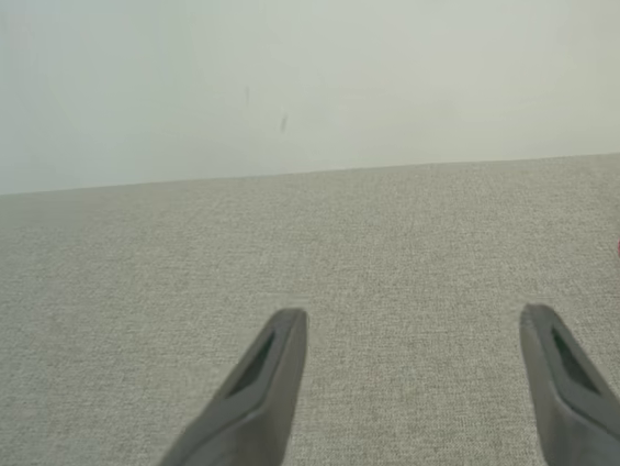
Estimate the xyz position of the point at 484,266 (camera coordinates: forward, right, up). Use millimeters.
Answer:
(289, 97, -17)

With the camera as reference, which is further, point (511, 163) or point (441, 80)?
point (441, 80)

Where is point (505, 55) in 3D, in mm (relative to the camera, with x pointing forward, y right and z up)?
(570, 208, 191)

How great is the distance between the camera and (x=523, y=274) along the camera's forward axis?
0.912 ft

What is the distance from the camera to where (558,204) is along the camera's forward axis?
0.348 meters

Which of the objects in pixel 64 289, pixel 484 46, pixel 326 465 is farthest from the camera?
pixel 484 46

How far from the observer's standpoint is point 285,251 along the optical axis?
0.340 meters

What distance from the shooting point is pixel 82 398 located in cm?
25.5

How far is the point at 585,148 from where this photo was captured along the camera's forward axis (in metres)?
0.591

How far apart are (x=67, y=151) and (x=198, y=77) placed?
0.606 ft

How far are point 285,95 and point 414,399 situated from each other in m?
0.475

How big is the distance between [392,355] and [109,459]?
122 mm

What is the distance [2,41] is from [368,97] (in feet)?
1.266

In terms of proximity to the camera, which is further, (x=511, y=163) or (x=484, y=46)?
(x=484, y=46)

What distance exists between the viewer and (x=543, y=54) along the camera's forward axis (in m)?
0.561

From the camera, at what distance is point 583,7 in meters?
0.536

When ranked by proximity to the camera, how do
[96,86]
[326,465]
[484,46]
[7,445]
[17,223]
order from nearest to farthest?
[326,465] < [7,445] < [17,223] < [484,46] < [96,86]

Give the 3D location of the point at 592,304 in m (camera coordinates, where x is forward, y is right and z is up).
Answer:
(0.246, 0.141, -0.034)

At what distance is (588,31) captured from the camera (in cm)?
54.3

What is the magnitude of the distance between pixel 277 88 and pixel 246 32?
0.060m

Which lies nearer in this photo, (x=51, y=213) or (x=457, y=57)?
(x=51, y=213)

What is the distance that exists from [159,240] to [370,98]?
32.4 centimetres

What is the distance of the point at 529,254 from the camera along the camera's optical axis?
293 millimetres
